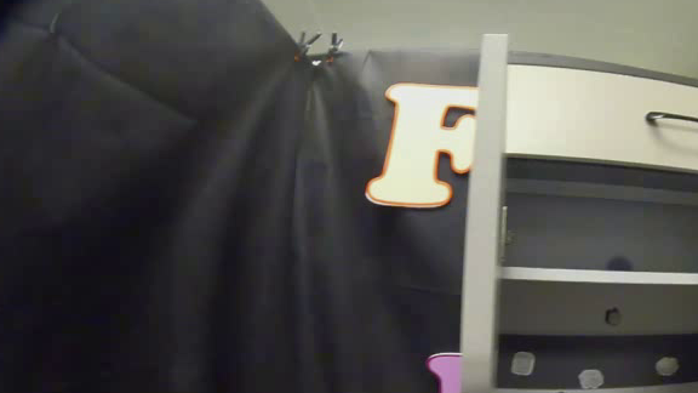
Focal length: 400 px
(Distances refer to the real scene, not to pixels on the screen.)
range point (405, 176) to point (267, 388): 58.7 cm
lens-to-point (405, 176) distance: 81.8 cm
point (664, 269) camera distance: 53.6 cm
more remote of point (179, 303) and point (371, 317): point (371, 317)
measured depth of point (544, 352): 57.4 cm
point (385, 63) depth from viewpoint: 93.6 cm
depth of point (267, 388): 72.3 cm
